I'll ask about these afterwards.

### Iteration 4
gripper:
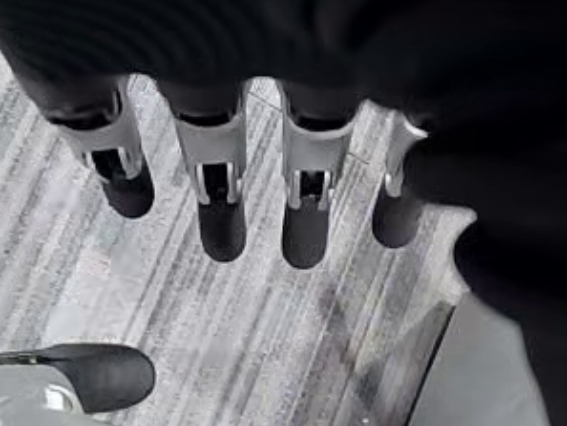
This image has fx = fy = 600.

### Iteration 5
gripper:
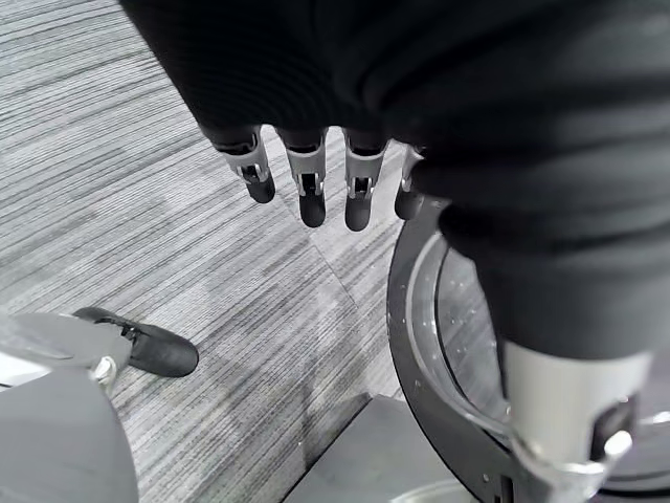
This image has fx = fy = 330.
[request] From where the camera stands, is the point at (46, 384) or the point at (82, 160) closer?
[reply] point at (46, 384)
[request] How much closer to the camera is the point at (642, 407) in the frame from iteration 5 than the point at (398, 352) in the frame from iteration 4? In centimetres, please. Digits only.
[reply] 34.9
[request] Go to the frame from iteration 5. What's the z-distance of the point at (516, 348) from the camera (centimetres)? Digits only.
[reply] 6.9
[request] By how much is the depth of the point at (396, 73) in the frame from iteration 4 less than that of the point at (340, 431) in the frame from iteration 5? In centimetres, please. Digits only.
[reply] 51.3
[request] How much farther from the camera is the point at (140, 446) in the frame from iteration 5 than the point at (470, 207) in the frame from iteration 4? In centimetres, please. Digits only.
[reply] 38.2
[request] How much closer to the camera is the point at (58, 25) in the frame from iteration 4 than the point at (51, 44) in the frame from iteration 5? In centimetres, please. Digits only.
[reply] 35.3
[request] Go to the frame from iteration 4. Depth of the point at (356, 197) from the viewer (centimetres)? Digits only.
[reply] 61.3
